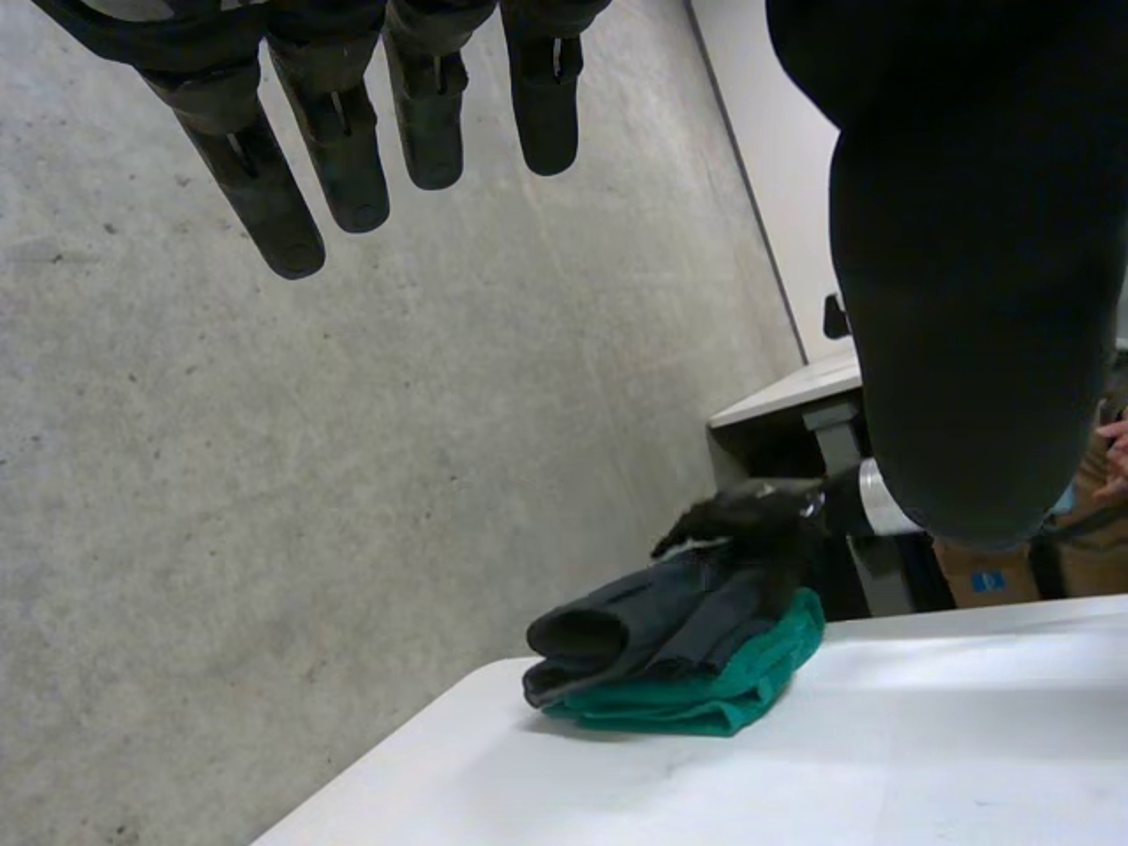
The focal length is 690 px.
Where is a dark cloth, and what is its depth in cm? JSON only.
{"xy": [675, 617], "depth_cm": 56.9}
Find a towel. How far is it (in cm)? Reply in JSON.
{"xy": [702, 704], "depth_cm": 53.7}
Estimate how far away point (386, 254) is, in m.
0.967
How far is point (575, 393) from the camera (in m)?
1.268
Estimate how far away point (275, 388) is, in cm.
77.4
